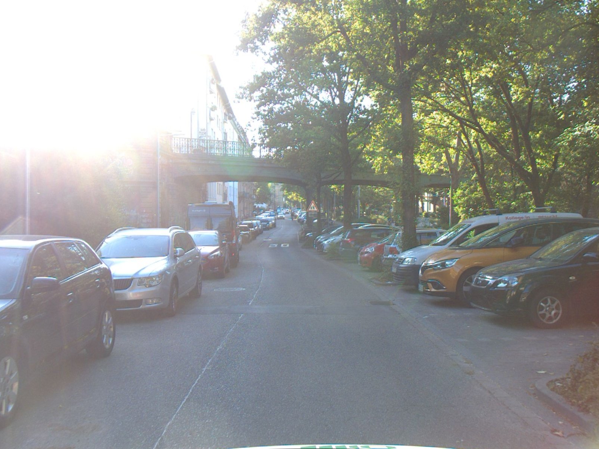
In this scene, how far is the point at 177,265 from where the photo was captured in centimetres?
1089

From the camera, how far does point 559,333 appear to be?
27.9ft

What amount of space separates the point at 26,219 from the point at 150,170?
777 inches

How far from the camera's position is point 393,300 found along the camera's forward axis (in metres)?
13.0

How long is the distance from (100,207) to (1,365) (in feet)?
58.6

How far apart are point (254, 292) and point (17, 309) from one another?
9250 millimetres

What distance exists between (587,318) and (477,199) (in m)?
30.6

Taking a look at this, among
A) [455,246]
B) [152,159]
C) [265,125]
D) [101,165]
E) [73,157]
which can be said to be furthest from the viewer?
[152,159]

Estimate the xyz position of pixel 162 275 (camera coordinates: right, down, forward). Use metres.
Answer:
(-2.29, 0.81, 10.17)

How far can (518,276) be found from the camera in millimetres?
9054

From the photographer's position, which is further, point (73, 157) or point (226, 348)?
point (73, 157)

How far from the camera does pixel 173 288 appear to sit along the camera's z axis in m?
10.5

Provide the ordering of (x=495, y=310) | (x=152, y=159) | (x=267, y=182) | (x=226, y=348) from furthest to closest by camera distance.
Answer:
(x=267, y=182)
(x=152, y=159)
(x=495, y=310)
(x=226, y=348)

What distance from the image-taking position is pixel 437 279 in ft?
38.1

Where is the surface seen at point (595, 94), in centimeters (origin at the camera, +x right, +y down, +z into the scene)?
(835, -351, 1683)

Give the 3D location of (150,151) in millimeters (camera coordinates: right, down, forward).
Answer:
(-9559, -4460, 39120)

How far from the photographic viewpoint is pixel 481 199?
39834 millimetres

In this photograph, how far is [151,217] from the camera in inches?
1552

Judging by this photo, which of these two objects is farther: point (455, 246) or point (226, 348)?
point (455, 246)

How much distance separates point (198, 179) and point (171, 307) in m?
43.6

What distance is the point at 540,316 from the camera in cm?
986

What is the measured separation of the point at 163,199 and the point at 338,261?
64.2 ft

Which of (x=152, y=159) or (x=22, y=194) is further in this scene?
(x=152, y=159)
